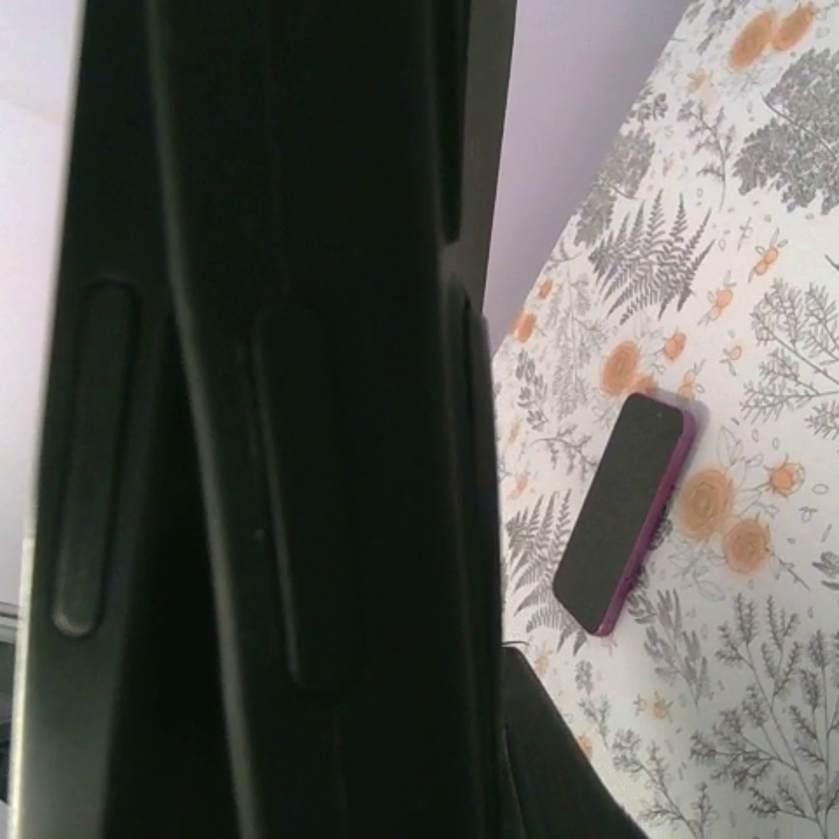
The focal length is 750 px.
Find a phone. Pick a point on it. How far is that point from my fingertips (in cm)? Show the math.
Where the fingertips would meet: at (464, 693), depth ≈ 9.5 cm
Phone: at (654, 429), depth ≈ 45.6 cm
Forward = object depth - fingertip depth = 45.6 - 9.5 = 36.1 cm
Right of the fingertips ≈ 12.3 cm
Down from the fingertips ≈ -3.2 cm
Total distance = √(forward² + right² + down²) = √(36.1² + 12.3² + (-3.2)²) = 38.3 cm
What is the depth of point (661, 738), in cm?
38.7
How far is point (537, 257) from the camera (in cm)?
75.5
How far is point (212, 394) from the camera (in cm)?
4.9
